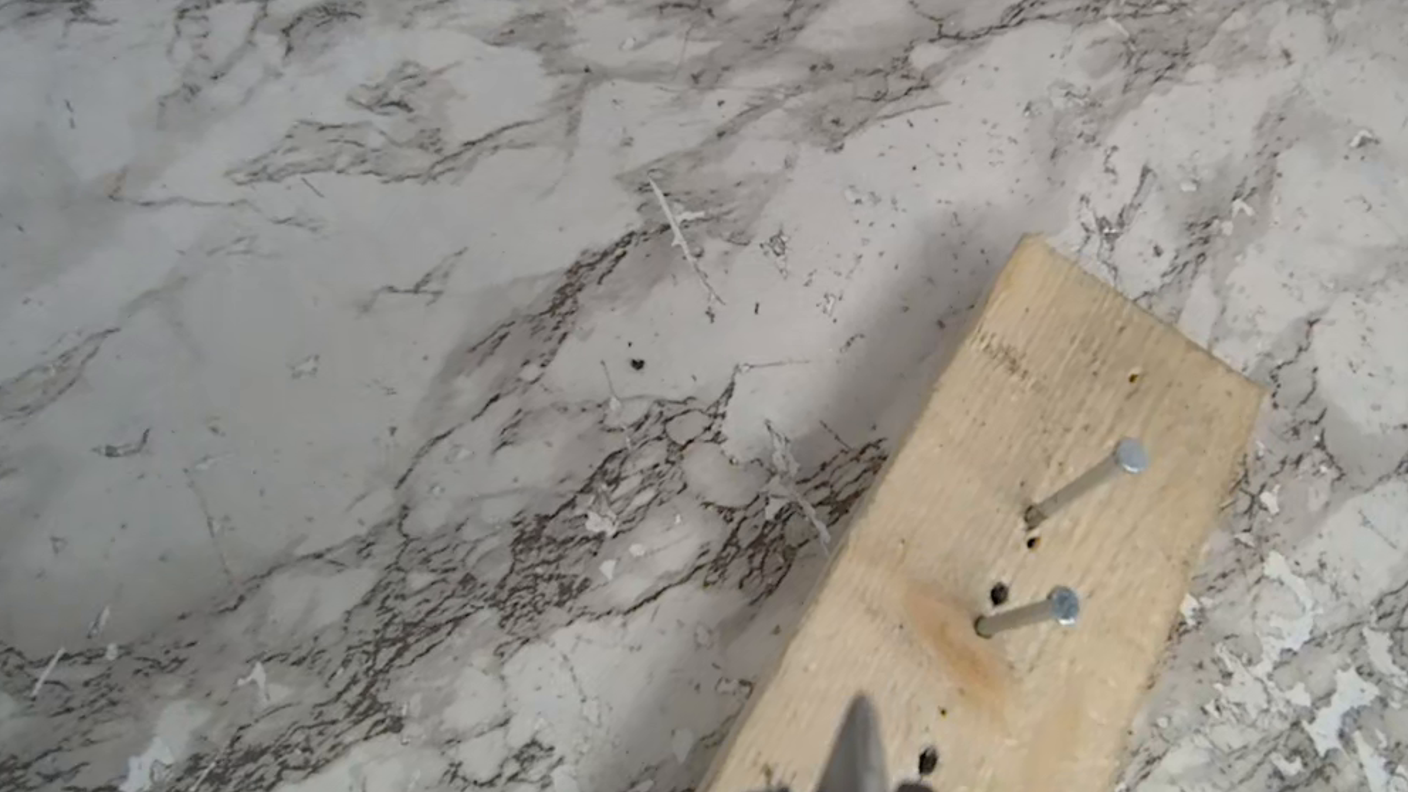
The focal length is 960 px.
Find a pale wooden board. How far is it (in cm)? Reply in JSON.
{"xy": [1063, 372], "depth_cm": 26.3}
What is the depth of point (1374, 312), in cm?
33.2
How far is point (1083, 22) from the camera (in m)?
0.36
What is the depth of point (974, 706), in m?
0.23
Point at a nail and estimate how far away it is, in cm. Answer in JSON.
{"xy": [1120, 462], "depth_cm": 22.8}
